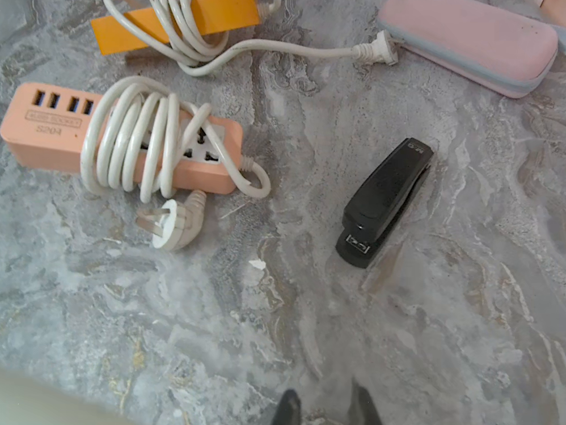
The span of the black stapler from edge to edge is 3.4 centimeters.
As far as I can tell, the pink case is 37.1 centimeters from the camera.
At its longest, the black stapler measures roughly 10.5 centimeters.
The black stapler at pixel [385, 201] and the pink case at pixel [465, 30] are 21.0 centimeters apart.
